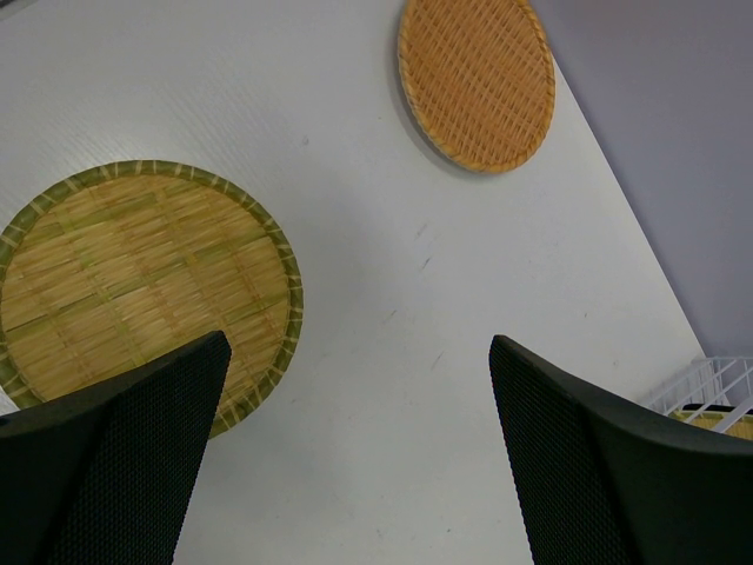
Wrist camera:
Along where the gripper points, the separation between its tips and the orange round plate seen at (x=477, y=77) is 32.5 cm.
Along where the gripper points, the separation between its tips and the yellow round plate seen at (x=141, y=294) is 9.4 cm.
Measured against the claw, the yellow round plate seen at (x=141, y=294) lies left.
Relative to the jaws, the side-to-side position of the orange round plate seen at (x=477, y=77) is 9.3 cm right.
